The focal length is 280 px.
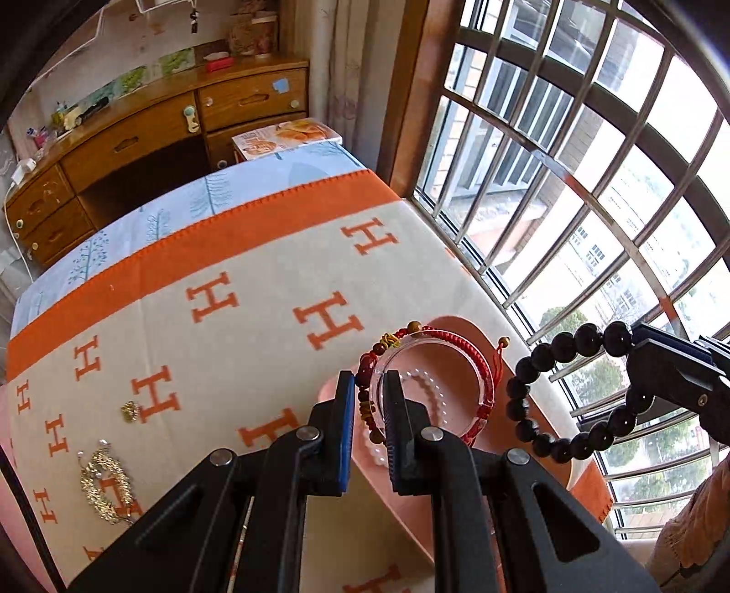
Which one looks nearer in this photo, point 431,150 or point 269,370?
point 269,370

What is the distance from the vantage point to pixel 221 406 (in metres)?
0.19

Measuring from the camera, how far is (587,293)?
435 millimetres

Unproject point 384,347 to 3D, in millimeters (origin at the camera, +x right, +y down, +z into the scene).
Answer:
(10, 18, 128)

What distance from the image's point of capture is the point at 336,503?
0.17 m

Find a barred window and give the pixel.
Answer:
(570, 183)

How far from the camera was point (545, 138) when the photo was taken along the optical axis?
40.4cm

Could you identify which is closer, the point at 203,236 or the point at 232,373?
the point at 232,373

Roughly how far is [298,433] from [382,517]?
15.0cm

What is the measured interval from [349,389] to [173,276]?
0.824 feet

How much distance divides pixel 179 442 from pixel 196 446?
0.02 meters

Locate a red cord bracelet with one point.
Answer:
(456, 337)

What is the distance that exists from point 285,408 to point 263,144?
2.045ft

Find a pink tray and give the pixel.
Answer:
(451, 360)

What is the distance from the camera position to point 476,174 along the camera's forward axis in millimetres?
1124

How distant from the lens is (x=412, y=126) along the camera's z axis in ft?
2.13

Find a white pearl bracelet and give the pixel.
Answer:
(429, 394)

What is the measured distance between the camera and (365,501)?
171 millimetres

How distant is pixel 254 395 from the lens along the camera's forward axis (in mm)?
203

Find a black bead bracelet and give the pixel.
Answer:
(522, 397)

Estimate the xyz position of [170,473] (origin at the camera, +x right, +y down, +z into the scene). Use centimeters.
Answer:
(-15.6, 13.3, 15.7)

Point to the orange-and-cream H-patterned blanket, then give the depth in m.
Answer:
(255, 256), 0.269 m

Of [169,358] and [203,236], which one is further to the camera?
[203,236]
